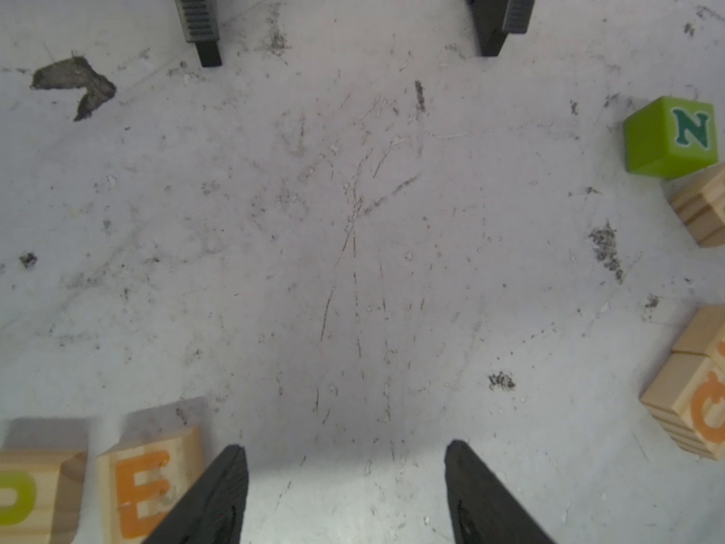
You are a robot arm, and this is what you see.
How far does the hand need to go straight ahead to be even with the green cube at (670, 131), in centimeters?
10.2
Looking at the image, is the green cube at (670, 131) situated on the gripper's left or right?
right
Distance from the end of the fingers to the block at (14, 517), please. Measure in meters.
0.108
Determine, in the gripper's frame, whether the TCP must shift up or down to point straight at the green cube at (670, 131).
up
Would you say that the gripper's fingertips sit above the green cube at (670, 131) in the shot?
no
